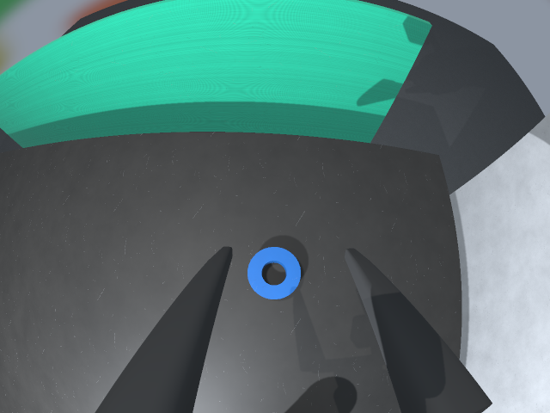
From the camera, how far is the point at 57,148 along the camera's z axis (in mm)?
391

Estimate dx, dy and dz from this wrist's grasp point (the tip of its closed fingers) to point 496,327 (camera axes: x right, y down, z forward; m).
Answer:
(0.489, 0.243, 0.171)

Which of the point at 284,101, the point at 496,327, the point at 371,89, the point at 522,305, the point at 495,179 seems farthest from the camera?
the point at 284,101

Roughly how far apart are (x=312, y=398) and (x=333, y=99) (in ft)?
2.33

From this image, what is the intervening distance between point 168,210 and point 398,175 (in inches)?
15.18

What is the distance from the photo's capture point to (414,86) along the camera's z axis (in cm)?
163.3

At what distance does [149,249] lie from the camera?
0.32 meters

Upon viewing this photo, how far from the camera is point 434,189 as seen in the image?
0.36m

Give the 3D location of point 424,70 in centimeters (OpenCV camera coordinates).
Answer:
(149.5, -135.8, 176.2)

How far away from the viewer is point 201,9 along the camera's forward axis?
38.3 cm

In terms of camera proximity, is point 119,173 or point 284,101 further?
point 284,101

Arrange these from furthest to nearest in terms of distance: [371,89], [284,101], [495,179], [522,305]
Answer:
[284,101]
[371,89]
[495,179]
[522,305]

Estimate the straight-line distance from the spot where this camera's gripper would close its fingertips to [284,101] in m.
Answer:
0.63

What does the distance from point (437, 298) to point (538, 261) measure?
259 mm

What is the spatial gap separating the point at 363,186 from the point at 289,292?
203 millimetres

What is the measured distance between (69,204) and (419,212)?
2.114ft

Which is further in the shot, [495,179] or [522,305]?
[495,179]

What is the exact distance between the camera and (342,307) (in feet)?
0.97

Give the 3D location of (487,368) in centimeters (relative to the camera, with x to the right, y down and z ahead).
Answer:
(49.2, 37.4, 29.4)

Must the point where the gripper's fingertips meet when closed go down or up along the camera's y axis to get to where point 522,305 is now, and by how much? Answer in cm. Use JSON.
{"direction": "down", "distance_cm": 17.1}

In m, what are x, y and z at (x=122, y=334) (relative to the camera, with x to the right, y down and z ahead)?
(-0.228, 0.191, 0.267)

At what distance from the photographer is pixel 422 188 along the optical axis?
364 mm

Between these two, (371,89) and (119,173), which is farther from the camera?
(371,89)

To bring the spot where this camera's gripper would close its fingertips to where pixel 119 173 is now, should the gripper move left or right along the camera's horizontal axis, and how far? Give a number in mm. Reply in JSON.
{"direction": "left", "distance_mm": 293}

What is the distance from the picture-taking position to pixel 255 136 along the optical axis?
393 mm

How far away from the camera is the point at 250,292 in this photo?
30.1 cm

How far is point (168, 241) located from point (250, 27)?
0.49 m
